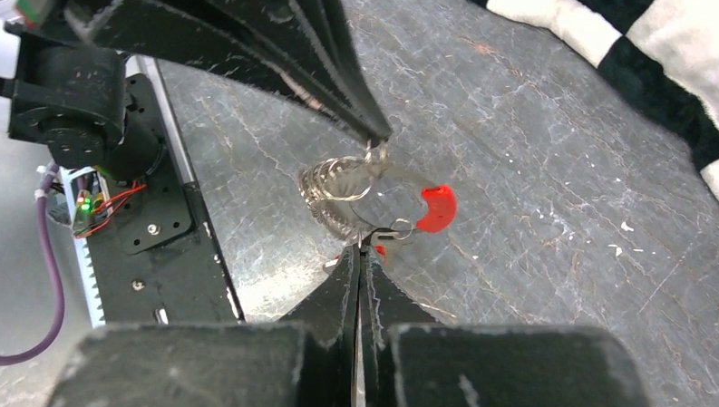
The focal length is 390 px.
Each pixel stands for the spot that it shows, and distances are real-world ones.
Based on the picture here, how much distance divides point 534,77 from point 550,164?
9.9 centimetres

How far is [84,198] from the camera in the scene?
389 millimetres

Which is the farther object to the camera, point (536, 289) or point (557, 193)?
point (557, 193)

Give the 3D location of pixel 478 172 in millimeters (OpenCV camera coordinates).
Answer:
(115, -30, 379)

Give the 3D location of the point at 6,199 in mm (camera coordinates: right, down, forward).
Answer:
(-362, -4, 404)

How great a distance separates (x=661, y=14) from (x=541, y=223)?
198 millimetres

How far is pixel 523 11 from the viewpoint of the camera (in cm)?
41.7

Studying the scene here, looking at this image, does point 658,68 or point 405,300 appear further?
point 658,68

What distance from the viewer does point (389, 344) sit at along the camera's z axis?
3.8cm

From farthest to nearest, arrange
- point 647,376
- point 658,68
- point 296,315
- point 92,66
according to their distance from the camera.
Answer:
1. point 658,68
2. point 647,376
3. point 92,66
4. point 296,315

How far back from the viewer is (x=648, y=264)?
34.0 centimetres

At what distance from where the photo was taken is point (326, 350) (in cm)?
4.2

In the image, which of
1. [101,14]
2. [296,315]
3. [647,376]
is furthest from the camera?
[647,376]

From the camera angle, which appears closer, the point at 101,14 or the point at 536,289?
the point at 101,14

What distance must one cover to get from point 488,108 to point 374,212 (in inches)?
6.32

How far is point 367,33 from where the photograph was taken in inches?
17.39

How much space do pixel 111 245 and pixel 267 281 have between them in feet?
0.517

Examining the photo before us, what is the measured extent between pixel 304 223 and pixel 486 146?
0.637 feet

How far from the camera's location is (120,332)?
0.034 m

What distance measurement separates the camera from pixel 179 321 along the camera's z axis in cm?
35.1

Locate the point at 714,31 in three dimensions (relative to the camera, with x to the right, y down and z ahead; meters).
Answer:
(0.271, -0.132, 0.297)

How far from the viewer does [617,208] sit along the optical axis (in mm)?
358

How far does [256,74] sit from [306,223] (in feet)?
0.794
